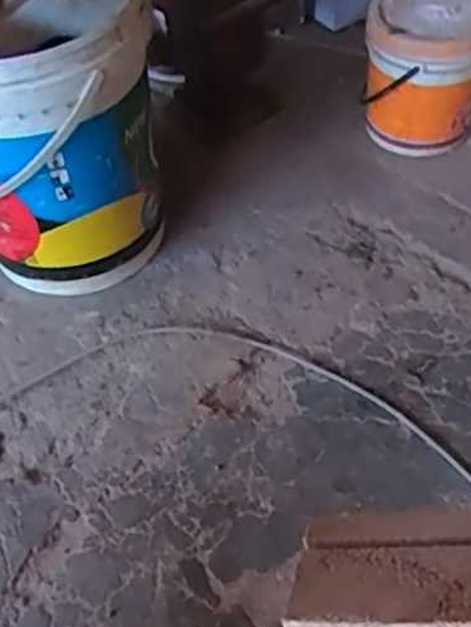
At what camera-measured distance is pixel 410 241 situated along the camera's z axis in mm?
1075

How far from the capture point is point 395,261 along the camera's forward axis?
1042mm

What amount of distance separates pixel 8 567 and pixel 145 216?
0.491 m

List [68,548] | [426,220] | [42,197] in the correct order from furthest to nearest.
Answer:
[426,220], [42,197], [68,548]

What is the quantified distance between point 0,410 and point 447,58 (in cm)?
80.2

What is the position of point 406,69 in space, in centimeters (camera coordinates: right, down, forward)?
(25.0, -35.0, 107.8)

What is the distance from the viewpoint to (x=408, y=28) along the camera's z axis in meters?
1.078

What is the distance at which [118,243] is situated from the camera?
3.240 feet

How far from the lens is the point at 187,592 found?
0.735 meters

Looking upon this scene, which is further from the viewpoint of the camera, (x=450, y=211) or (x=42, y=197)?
(x=450, y=211)

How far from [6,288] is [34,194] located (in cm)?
21.9

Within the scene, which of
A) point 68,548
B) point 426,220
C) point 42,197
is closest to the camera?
point 68,548

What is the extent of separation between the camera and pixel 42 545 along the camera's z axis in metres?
0.775

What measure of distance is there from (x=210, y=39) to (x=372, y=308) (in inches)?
20.48

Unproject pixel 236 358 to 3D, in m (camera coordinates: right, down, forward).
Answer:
(0.001, 0.064, 0.936)

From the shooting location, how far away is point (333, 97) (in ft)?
4.092

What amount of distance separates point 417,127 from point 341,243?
0.249m

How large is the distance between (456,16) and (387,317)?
1.517ft

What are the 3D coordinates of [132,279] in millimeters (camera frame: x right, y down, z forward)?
(-150, -45, 1033)

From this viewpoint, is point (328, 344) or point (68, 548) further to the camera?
point (328, 344)

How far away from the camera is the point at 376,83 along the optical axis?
3.854 feet

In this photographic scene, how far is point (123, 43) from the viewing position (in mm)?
789

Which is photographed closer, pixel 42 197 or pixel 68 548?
pixel 68 548
